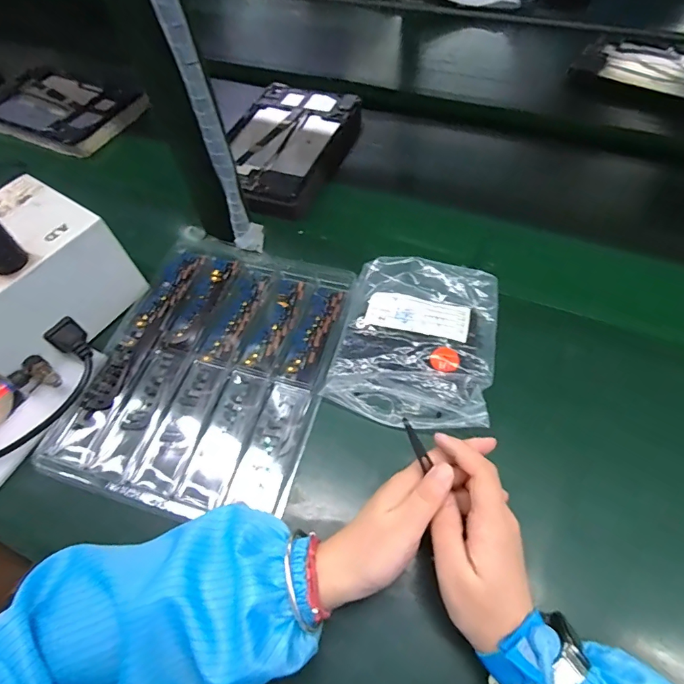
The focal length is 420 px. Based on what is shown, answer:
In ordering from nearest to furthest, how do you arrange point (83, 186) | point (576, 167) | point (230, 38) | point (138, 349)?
1. point (138, 349)
2. point (83, 186)
3. point (576, 167)
4. point (230, 38)

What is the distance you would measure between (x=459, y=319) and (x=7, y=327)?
1.342 ft

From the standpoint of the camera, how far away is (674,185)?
3.044 feet

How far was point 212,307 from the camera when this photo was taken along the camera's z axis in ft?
1.447

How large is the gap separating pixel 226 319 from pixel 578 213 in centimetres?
94.2

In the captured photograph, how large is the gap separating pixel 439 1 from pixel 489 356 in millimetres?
776

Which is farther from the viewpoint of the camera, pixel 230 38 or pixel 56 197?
pixel 230 38

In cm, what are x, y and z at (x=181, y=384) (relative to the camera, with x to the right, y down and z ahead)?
(-15.0, 4.0, 39.4)

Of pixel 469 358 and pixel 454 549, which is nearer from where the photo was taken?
pixel 454 549

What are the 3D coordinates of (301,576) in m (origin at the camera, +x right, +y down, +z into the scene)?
(-0.025, 0.147, 0.264)

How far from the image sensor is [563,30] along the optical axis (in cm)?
82.0

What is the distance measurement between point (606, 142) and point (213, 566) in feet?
3.518

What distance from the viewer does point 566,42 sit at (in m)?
0.832

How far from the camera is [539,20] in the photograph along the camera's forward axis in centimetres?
80.9

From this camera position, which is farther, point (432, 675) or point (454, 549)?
point (432, 675)

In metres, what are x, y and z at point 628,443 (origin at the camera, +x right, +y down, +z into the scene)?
(0.381, 0.135, 0.560)

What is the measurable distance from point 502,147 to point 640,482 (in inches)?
27.32

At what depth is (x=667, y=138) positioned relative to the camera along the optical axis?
2.864 ft

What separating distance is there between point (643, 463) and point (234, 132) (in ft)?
2.359

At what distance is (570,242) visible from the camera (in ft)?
2.033

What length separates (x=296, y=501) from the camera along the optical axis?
0.343m

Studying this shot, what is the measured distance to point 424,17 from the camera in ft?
2.804

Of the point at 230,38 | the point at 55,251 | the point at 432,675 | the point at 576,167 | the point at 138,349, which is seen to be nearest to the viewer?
the point at 432,675
